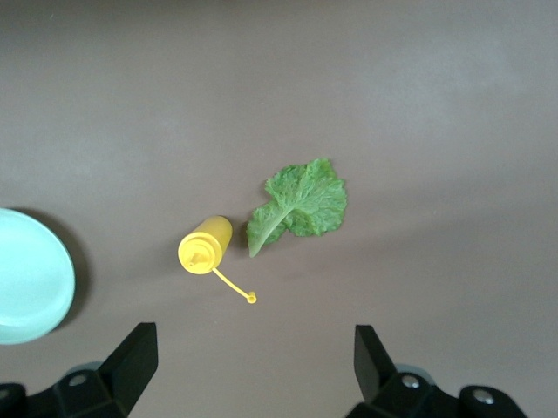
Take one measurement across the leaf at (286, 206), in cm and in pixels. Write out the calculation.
True span ~ 14.2 cm
Edges: (252, 217), (344, 188)
Apparent span = sqrt((344 - 252)**2 + (217 - 188)**2) = 96 px
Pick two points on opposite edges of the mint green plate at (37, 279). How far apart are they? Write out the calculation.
True span ~ 17.1 cm
Edges: (37, 221), (37, 337)
Apparent span = 337 - 221 = 116 px
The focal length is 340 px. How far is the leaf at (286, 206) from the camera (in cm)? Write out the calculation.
Distance = focal length * true span / apparent span = 340 * 14.2 / 96 = 50.3 cm
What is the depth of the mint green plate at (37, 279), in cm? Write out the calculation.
Distance = focal length * true span / apparent span = 340 * 17.1 / 116 = 50.1 cm
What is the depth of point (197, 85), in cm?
47.5
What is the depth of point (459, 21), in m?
0.483
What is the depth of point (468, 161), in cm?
51.2
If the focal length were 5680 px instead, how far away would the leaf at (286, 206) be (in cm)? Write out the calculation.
Distance = focal length * true span / apparent span = 5680 * 14.2 / 96 = 840.2 cm
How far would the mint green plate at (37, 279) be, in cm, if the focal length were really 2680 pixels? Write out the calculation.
Distance = focal length * true span / apparent span = 2680 * 17.1 / 116 = 395.1 cm
